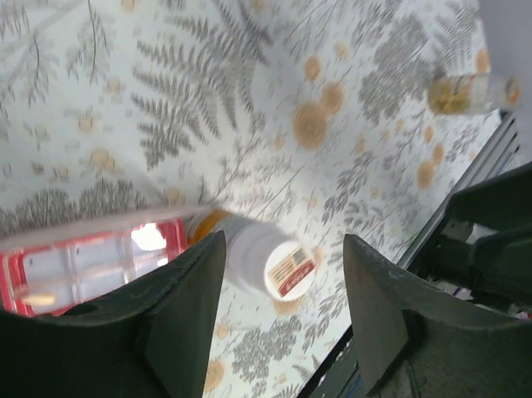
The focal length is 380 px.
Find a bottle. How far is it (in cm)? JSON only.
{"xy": [480, 93], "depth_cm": 44.9}
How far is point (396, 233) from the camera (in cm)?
49.0
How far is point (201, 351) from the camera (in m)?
0.103
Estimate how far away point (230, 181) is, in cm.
32.5
